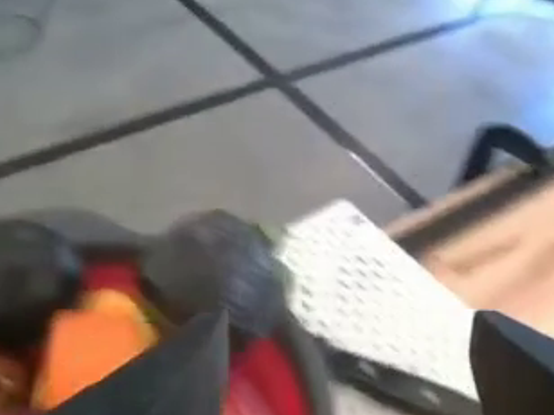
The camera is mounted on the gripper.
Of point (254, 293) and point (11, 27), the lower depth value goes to point (254, 293).
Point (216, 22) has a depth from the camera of 2.7 m.
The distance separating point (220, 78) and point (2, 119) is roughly 0.8 m.
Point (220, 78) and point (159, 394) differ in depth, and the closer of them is point (159, 394).
